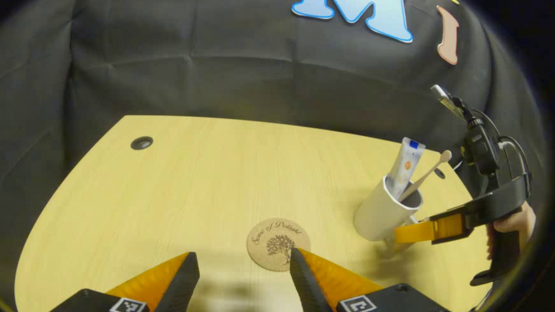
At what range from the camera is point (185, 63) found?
1.592 feet

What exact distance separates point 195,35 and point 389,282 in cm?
77.1

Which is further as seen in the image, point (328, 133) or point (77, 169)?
point (328, 133)

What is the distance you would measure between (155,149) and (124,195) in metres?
0.145

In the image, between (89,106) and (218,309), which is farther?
(89,106)

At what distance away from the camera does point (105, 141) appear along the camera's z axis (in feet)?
1.180

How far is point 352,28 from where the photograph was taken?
0.463 metres

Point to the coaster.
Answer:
(278, 244)

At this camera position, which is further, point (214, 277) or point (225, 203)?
point (225, 203)

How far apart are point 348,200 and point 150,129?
49.3 centimetres

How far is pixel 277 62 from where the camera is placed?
1.699 feet

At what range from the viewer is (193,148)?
1.337ft

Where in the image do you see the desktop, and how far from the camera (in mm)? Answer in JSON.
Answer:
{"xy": [193, 191], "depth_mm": 314}

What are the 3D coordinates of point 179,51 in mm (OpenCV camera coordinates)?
(-266, -355, 461)

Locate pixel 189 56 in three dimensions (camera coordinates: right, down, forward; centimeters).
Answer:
(-23.7, -33.5, 47.5)

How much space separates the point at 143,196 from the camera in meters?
0.277

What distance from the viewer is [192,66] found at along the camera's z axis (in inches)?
19.50

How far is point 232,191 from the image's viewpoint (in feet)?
1.098

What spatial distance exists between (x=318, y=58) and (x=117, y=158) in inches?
23.45
